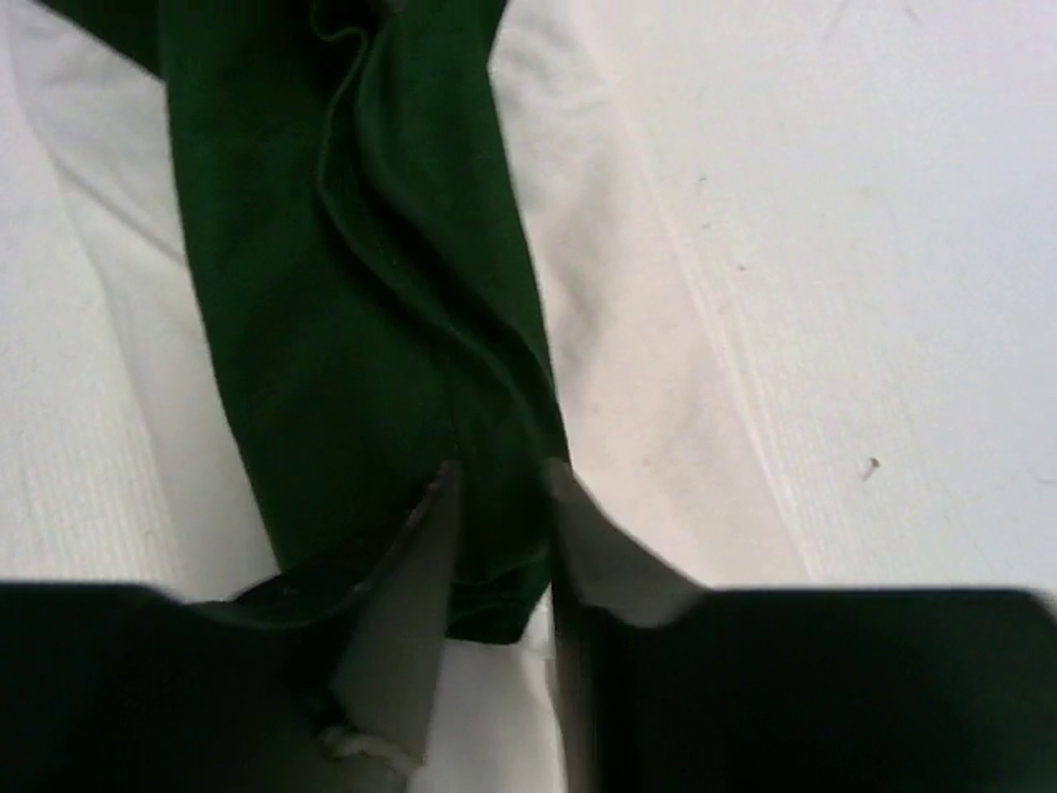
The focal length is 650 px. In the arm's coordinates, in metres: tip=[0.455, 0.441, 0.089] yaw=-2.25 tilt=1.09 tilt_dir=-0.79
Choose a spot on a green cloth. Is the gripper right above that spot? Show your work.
Green cloth: pixel (357, 251)
Spot straight below the gripper: (485, 486)
Error right in the image: about -0.038 m
Error up in the image: about 0.067 m
Image right, in the arm's axes = (cos(yaw), sin(yaw)) = (cos(-2.25), sin(-2.25)) = (-0.628, -0.778)
Image up, in the arm's axes = (-sin(yaw), cos(yaw)) = (0.778, -0.628)
Move = error right * image right + error up * image up = -0.038 * (-0.628, -0.778) + 0.067 * (0.778, -0.628) = (0.076, -0.013) m
Goal = tip + move = (0.455, 0.441) + (0.076, -0.013) = (0.531, 0.428) m
Distance to move = sqrt(0.076^2 + (-0.013)^2) = 0.077 m
Lined up (within 0.02 m)? 0.077 >= 0.02, so no
